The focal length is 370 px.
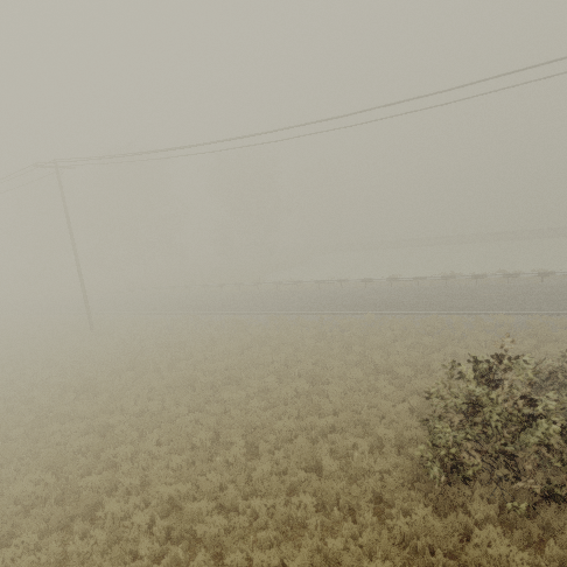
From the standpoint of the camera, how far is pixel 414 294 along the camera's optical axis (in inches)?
1040

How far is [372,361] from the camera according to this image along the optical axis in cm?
1695

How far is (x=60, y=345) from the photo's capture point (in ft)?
77.8

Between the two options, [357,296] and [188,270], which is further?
[188,270]

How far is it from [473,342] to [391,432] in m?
8.50

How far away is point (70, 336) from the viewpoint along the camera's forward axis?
25613mm

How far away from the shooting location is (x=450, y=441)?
28.5ft

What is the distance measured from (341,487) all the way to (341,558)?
5.65 feet

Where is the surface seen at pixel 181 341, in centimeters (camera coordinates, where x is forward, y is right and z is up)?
(2119, -587, -331)

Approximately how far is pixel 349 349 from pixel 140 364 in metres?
10.4

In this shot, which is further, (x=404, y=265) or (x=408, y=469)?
(x=404, y=265)

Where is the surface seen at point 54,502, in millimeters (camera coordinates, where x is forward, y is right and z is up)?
(9877, -6186, -5891)

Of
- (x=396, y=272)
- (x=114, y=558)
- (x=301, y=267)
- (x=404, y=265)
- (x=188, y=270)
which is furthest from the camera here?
(x=188, y=270)

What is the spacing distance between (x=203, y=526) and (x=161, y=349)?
1360cm

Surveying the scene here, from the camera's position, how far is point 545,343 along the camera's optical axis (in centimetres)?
1614

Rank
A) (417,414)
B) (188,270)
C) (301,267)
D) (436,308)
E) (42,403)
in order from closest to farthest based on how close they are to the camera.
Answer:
(417,414) → (42,403) → (436,308) → (301,267) → (188,270)

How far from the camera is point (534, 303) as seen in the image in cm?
2151

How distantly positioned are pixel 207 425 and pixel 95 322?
22.0 meters

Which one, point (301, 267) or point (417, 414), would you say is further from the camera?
point (301, 267)

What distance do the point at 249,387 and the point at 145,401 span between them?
14.2 feet
